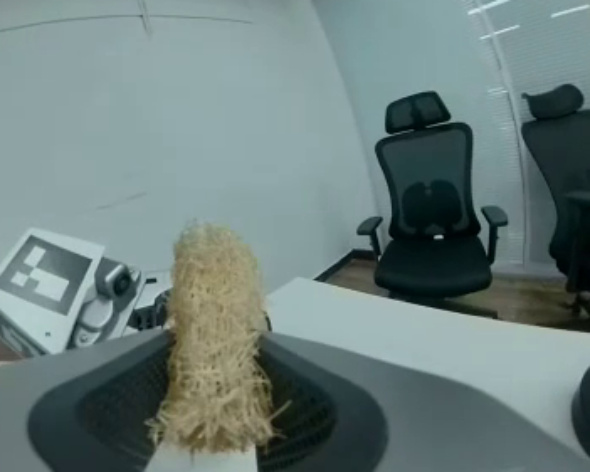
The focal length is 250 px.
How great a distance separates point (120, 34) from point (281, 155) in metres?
1.304

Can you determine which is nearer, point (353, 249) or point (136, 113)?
point (136, 113)

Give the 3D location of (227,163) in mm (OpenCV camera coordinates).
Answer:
(-395, -440, 1465)

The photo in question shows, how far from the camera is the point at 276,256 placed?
1.777m

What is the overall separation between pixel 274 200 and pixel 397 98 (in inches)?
45.43

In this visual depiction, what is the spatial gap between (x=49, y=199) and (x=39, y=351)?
1225 millimetres

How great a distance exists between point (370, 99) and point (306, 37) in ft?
2.501

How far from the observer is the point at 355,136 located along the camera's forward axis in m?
1.989

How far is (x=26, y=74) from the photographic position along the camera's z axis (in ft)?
2.043

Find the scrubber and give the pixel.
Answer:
(212, 341)

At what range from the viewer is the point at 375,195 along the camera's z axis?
2113 millimetres

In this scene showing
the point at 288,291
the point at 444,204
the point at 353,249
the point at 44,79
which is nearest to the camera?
the point at 288,291

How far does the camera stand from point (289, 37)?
5.933 ft

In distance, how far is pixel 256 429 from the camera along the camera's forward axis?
8.9 cm

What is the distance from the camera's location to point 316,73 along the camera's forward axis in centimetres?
192.1

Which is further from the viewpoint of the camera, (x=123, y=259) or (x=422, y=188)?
(x=422, y=188)

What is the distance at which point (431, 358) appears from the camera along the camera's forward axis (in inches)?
12.77

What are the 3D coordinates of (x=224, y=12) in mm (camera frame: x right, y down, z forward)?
(-399, -1605, 1384)
